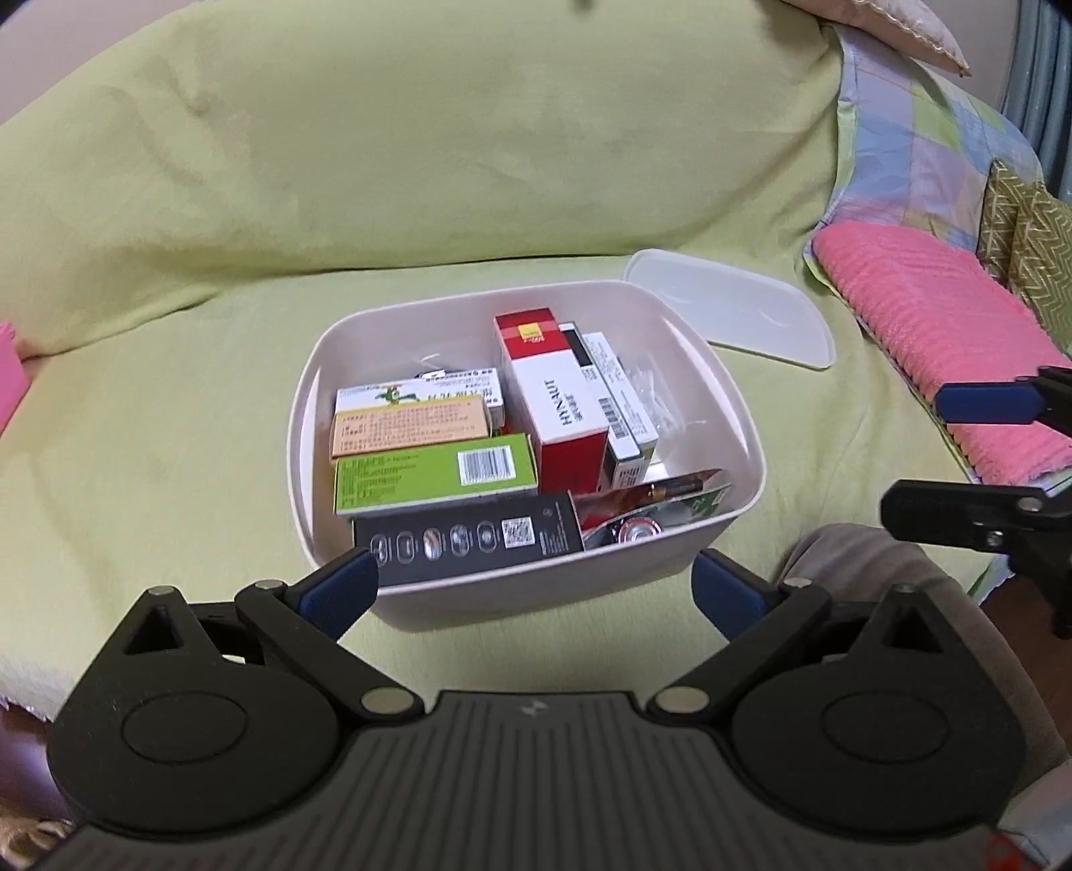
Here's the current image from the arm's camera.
the green box at pixel (x=455, y=470) long side: 11.9 cm.
Euclidean distance the white plastic bin at pixel (x=374, y=346) to the black box at pixel (x=441, y=543): 19.1 cm.
d(the green box at pixel (x=455, y=470), the pink knitted cloth at pixel (x=924, y=297)): 67.7 cm.
farther target (the green box at pixel (x=455, y=470), the white plastic bin): The white plastic bin.
